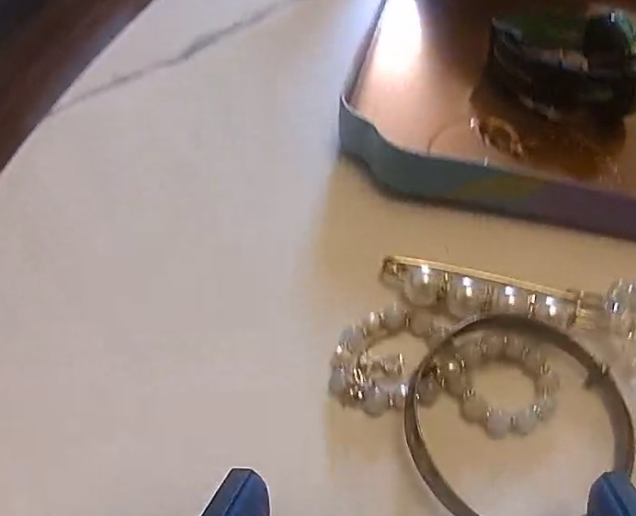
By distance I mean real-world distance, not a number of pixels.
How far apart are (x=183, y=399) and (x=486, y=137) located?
145 mm

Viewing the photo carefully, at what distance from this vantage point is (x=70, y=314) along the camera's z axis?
16.5cm

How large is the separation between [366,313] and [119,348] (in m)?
0.073

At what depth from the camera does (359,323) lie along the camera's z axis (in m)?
0.157

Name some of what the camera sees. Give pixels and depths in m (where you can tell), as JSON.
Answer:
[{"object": "copper tray", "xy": [608, 222], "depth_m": 0.173}, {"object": "pearl clip", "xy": [489, 286], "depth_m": 0.159}, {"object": "silver bangle", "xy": [425, 441]}, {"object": "white marble table", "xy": [149, 257], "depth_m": 0.177}]

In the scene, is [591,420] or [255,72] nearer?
[591,420]

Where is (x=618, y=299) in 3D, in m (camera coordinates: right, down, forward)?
(0.094, 0.012, 0.160)

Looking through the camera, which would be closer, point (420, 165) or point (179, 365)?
point (179, 365)

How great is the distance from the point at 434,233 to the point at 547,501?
0.091 m

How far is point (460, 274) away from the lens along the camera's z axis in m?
0.164

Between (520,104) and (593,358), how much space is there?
12.4 cm

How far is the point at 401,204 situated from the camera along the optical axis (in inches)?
7.38

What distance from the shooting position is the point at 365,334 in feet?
0.507

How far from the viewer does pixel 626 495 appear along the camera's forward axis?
3.35 inches

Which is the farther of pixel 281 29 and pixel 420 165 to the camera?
pixel 281 29

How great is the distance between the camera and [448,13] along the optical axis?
10.92 inches

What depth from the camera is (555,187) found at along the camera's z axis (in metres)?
0.170

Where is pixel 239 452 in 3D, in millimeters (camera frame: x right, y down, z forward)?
(-21, 48, 136)
